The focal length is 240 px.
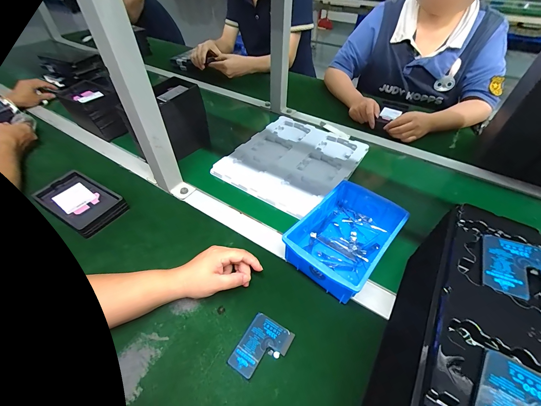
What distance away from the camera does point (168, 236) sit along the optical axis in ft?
1.483

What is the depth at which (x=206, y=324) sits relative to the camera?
0.352 meters

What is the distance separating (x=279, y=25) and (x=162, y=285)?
694 millimetres

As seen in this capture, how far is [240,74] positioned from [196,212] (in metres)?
0.689

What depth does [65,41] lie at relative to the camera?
4.539 feet

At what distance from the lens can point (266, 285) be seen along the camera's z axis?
39.2 cm

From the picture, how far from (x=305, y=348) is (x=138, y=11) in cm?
199.5

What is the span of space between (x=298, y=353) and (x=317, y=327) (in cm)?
4.5

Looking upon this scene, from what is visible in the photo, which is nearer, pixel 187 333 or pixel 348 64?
pixel 187 333

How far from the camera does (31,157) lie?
646 mm

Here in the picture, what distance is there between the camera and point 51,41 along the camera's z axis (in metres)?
1.421

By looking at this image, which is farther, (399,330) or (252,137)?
(252,137)

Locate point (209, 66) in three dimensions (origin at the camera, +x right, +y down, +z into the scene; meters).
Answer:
(-0.234, -0.525, 0.942)

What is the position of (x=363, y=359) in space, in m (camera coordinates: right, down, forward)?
(0.123, 0.205, 0.321)

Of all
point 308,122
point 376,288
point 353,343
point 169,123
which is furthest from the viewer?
point 308,122

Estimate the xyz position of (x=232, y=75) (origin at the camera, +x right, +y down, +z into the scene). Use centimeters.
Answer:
(-14.6, -49.4, 94.8)

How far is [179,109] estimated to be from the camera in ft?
1.834

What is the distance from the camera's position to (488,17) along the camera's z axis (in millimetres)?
701

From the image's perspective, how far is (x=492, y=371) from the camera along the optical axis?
7.68 inches

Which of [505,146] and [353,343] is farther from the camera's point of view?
[505,146]

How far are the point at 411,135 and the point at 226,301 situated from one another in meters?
0.645

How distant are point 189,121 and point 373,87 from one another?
28.85 inches

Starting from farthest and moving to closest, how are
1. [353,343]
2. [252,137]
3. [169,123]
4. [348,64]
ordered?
[348,64], [252,137], [169,123], [353,343]
